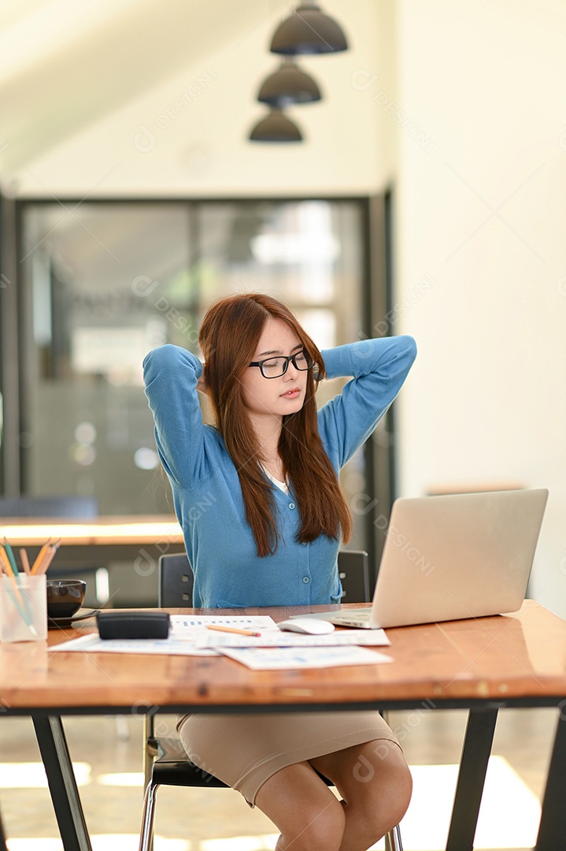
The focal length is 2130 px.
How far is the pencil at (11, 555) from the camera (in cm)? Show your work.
Opposite edges: (4, 538), (18, 576)
Physical span across the line of sight ≈ 8.3 cm
Span in the image = √((18 − 4)² + (576 − 538)²) = 40 px
Depth = focal length × physical span ÷ span in the image = 2130 × 8.3 ÷ 40 = 442.0 cm
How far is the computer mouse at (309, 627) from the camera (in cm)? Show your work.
Opposite edges: (278, 623), (334, 630)
Physical span across the line of sight ≈ 11.6 cm
Span in the image = √((334 − 278)² + (630 − 623)²) = 56 px
Depth = focal length × physical span ÷ span in the image = 2130 × 11.6 ÷ 56 = 441.2 cm
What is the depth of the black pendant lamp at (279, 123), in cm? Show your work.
Opposite edges: (248, 136), (303, 137)
Physical span across the line of sight ≈ 26.9 cm
Span in the image = √((303 − 248)² + (137 − 136)²) = 55 px
Depth = focal length × physical span ÷ span in the image = 2130 × 26.9 ÷ 55 = 1041.8 cm
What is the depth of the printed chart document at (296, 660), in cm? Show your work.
Opposite edges: (233, 660), (390, 657)
Physical span across the line of sight ≈ 30.2 cm
Span in the image = √((390 − 233)² + (660 − 657)²) = 157 px
Depth = focal length × physical span ÷ span in the image = 2130 × 30.2 ÷ 157 = 409.7 cm
